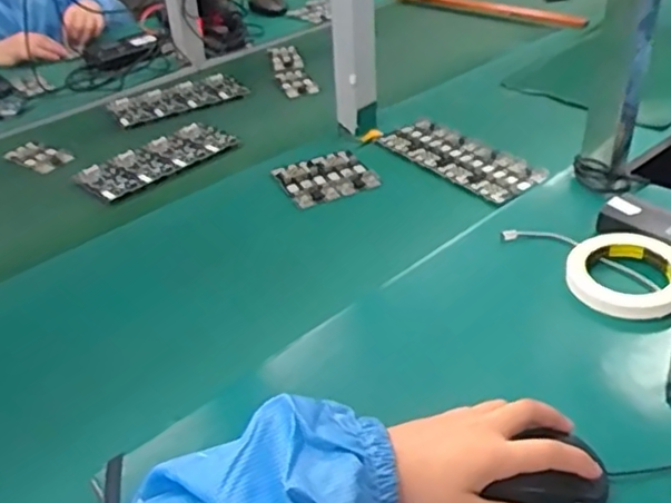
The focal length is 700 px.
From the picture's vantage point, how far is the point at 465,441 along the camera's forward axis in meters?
0.459

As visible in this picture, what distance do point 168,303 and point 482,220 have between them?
368 millimetres

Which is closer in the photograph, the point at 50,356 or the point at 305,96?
the point at 50,356

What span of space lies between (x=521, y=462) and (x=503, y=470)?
0.014 meters

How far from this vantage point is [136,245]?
0.823 metres

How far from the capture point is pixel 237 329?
834mm

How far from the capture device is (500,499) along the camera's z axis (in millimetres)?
457

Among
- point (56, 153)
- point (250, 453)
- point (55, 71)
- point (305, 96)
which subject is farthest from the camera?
point (55, 71)

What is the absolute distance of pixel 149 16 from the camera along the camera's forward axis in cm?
143.4

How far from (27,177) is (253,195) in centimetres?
35.2

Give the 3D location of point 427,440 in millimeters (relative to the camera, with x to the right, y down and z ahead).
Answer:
(61, 124, 463)

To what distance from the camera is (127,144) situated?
41.35 inches

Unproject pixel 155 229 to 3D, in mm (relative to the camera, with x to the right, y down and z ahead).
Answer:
(-220, -27, 848)

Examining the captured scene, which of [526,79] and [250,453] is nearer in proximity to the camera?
[250,453]

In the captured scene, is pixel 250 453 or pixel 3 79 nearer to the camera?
pixel 250 453

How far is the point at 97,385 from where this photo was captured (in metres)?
0.804

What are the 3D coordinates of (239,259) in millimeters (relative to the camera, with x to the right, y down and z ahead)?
(-112, 10, 818)

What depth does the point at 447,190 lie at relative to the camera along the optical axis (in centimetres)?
85.5

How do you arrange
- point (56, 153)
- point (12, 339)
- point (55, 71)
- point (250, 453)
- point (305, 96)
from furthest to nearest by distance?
point (55, 71)
point (305, 96)
point (56, 153)
point (12, 339)
point (250, 453)

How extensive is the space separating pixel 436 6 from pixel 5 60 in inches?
35.01

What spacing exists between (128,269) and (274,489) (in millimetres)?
442

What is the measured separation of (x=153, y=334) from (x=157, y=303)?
0.039 m

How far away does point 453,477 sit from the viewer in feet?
1.445
